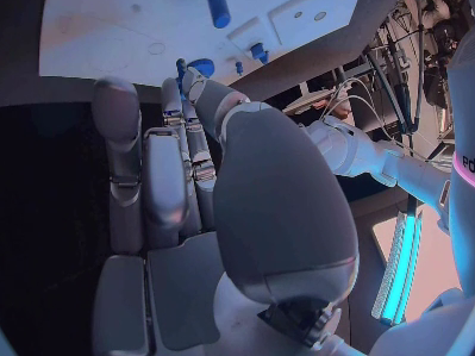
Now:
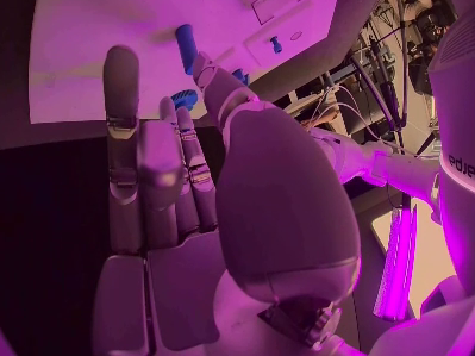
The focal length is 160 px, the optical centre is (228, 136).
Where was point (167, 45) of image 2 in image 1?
out of view
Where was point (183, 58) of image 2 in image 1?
[212, 10]
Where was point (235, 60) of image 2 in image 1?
[257, 32]
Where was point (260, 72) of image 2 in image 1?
[279, 51]
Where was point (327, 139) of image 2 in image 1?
[341, 129]
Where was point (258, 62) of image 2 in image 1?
[280, 39]
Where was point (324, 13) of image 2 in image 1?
out of view
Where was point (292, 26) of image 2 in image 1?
[317, 5]
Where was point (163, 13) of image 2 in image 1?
out of view
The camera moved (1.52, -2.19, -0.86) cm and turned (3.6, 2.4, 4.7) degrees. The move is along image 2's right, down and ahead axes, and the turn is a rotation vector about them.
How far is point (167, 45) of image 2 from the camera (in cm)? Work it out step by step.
Match in image 1: out of view, so can't triangulate
Depth by eye ≈ 15.8 cm
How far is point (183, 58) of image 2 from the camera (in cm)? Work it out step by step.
Match in image 1: (212, 10)
Lens distortion: too large to triangulate
Depth by eye ≈ 13.1 cm
